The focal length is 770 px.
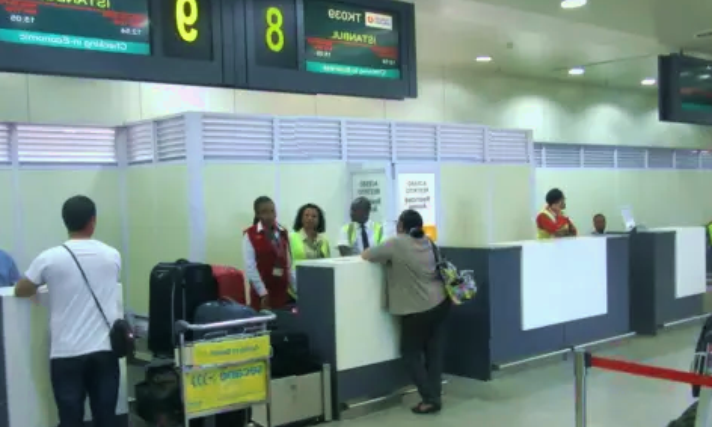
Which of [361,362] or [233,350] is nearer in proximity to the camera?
[233,350]

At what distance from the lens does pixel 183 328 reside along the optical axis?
14.7ft

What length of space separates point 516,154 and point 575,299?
4701 mm

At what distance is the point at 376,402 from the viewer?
6.15m

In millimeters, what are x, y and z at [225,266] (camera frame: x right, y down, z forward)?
(-1339, 547, 7981)

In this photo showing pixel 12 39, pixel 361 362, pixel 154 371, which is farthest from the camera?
pixel 361 362

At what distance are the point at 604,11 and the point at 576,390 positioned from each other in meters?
4.72

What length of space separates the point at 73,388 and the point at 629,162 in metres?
13.7

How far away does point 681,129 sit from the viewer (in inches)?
656

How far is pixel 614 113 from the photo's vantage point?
1523 cm

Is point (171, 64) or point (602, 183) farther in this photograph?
point (602, 183)

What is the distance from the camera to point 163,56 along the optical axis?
4.49m

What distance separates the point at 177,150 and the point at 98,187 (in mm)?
1390

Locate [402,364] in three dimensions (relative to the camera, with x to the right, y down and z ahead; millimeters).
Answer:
(383, 1254, 6330)

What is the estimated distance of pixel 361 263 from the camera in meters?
5.97

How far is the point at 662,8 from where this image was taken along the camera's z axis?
23.0 ft

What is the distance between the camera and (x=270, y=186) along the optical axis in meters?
8.92

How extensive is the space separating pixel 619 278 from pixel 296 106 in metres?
4.91

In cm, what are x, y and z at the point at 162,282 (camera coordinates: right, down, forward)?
(-144, 52, 579)

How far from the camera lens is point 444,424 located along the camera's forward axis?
5695 millimetres

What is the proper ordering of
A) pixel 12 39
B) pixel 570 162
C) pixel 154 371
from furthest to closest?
pixel 570 162 → pixel 154 371 → pixel 12 39

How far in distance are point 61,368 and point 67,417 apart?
0.27 meters

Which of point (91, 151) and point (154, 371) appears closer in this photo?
point (154, 371)
